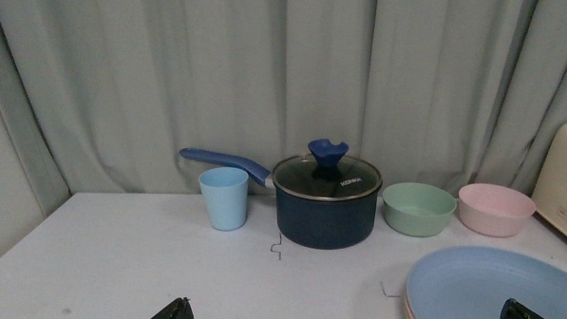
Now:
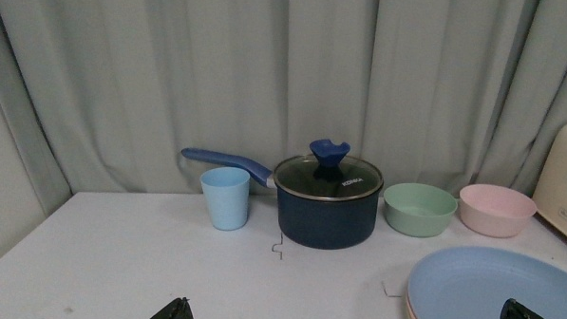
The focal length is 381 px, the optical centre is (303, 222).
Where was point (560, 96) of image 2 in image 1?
[559, 95]
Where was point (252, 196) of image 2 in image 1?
[250, 196]
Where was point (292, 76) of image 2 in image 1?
[290, 76]
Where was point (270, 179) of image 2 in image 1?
[268, 179]
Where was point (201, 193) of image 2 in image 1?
[200, 193]
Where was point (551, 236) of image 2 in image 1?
[550, 236]
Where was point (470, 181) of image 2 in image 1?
[469, 181]
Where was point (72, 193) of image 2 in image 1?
[71, 193]
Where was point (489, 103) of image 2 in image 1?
[488, 103]
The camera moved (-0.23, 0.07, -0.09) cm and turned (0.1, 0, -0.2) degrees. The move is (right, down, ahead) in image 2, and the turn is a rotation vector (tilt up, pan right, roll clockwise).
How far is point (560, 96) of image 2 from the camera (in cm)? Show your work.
Match in image 1: (559, 95)
Lens distortion: small
Corrected for the turn = (559, 95) rotated by (-0.1, 0, 0.2) degrees = (559, 97)
Shift in x = 559 - 560 = -1 px, too small to triangulate
Depth by eye ≈ 59.6 cm
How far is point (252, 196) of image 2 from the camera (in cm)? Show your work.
Match in image 1: (250, 196)
Lens distortion: small
Corrected for the turn = (250, 196) rotated by (-0.1, 0, 0.2) degrees = (250, 196)
Shift in x = 250 - 252 = -2 px, too small to triangulate
Depth by eye ≈ 73.1 cm
